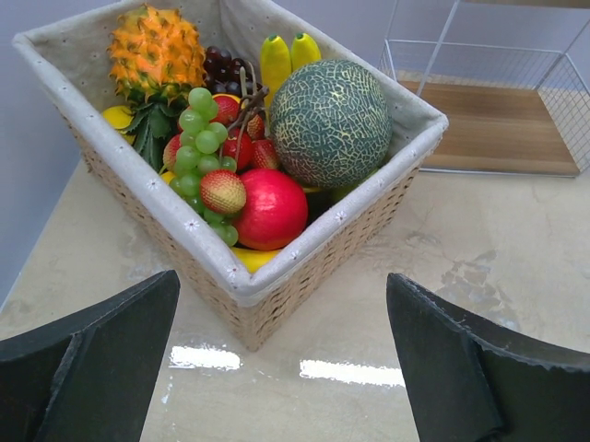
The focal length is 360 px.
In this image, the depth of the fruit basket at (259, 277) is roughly 0.233 m.
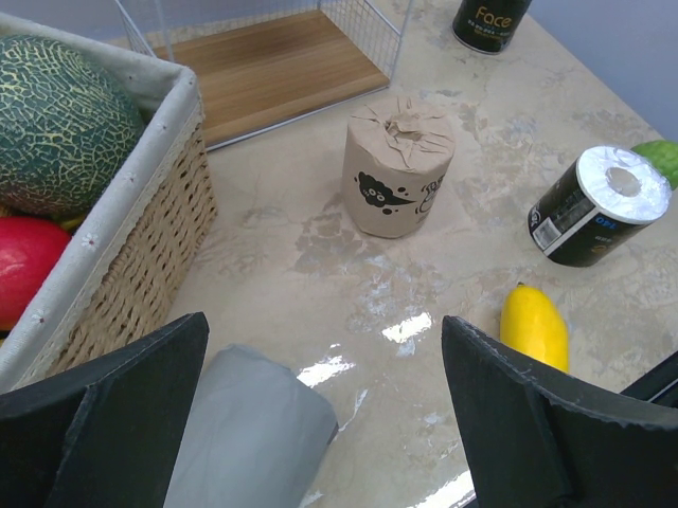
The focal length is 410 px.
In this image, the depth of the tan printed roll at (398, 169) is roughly 0.374 m.
